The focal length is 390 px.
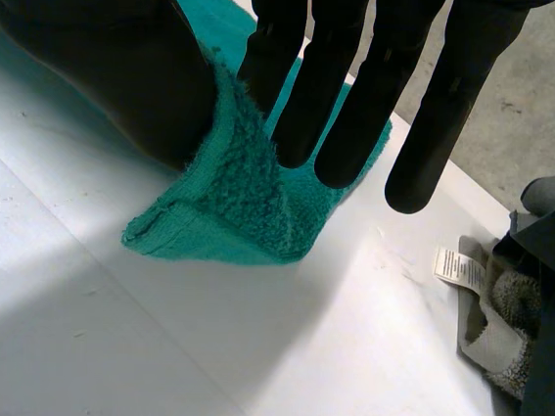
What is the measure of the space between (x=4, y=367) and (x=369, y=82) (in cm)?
13.6

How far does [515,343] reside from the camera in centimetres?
21.1

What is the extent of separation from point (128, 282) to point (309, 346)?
8.1 cm

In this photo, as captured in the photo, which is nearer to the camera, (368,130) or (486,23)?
(486,23)

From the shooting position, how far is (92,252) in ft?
0.474

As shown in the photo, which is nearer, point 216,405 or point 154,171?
point 216,405

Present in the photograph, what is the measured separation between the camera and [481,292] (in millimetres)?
271

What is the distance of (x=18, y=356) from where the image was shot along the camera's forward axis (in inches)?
4.38

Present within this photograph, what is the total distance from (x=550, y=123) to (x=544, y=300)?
40.6 cm

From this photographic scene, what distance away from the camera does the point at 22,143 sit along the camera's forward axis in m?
0.159

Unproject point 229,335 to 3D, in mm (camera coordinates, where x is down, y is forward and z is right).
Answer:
(50, 153, -19)

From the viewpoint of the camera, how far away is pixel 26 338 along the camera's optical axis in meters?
0.116

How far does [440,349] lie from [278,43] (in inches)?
7.45

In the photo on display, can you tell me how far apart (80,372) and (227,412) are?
0.049m

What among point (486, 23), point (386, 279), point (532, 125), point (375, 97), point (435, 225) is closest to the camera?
point (486, 23)

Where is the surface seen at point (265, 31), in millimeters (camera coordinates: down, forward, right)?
(-59, 127, -4)

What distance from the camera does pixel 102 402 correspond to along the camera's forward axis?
114 millimetres

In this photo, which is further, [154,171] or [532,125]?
[532,125]

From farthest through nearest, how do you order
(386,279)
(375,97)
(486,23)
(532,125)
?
1. (532,125)
2. (386,279)
3. (375,97)
4. (486,23)

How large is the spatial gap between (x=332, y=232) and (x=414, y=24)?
0.476ft

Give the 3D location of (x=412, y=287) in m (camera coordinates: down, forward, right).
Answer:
(0.051, 0.249, 0.088)

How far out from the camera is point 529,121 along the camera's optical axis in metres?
0.526

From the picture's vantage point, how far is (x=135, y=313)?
13.8 centimetres
